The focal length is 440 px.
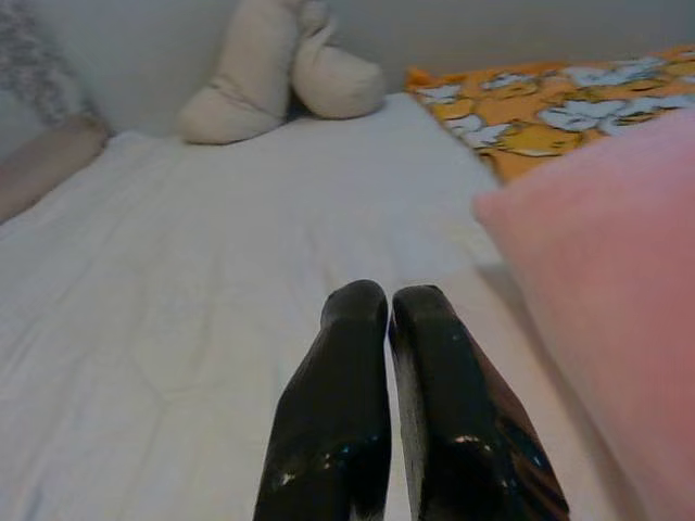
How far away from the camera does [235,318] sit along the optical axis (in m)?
0.438

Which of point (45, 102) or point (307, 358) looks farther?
point (45, 102)

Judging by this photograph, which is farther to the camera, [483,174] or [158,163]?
[158,163]

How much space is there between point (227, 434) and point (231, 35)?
2.991 feet

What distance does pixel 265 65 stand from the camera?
959 mm

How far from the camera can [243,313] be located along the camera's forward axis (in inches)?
17.45

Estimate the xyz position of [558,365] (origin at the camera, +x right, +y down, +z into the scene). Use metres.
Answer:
(0.139, 0.068, 0.296)

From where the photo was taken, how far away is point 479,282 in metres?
0.423

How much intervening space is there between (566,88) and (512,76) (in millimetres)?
180

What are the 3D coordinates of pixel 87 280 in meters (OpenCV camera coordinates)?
(-0.324, 0.022, 0.549)

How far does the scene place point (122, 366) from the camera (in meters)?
0.402

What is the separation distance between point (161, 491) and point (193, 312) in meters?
0.197

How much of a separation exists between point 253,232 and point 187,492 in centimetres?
36.0

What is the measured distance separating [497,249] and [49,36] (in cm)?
121.1

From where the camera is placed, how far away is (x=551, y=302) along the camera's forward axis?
28.2 centimetres

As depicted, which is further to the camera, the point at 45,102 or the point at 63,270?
the point at 45,102

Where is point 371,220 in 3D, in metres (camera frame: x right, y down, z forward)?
(0.028, -0.053, 0.571)

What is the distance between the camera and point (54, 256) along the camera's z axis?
24.58 inches

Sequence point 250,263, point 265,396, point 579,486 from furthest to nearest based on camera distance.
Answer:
point 250,263 → point 265,396 → point 579,486

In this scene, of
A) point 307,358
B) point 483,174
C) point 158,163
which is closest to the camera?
point 307,358

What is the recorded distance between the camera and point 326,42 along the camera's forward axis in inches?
38.28

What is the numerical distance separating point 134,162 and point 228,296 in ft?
2.153

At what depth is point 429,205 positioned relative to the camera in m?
0.581
